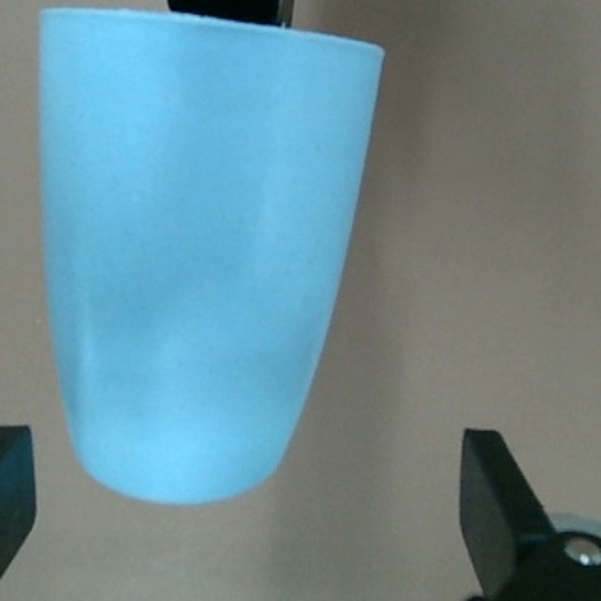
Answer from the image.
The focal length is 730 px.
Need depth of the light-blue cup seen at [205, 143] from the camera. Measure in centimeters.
~14.2 cm
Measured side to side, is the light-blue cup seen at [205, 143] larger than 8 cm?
No
